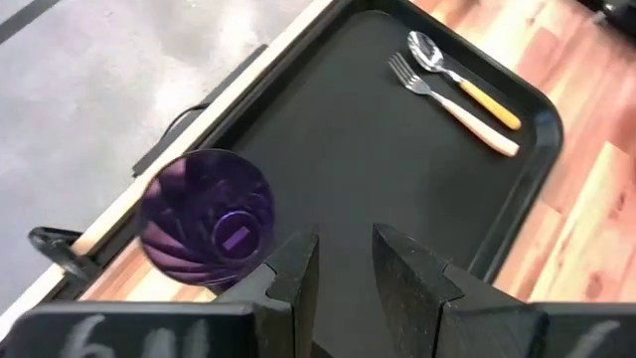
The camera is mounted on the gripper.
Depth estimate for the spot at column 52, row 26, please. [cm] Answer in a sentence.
The distance from the camera to the spot at column 52, row 26 is 134.8 centimetres.
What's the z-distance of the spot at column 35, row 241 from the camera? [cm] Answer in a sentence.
From where the picture was taken, the spot at column 35, row 241 is about 31.1 centimetres away.
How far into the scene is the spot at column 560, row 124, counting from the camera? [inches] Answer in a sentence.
Measured from the camera, the spot at column 560, row 124 is 16.8 inches away.
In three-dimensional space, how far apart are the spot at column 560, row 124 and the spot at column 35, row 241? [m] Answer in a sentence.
The spot at column 35, row 241 lies at a distance from the spot at column 560, row 124 of about 0.627 metres.
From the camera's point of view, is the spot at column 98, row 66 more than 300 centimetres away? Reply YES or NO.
NO
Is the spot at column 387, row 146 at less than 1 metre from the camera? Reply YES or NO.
YES
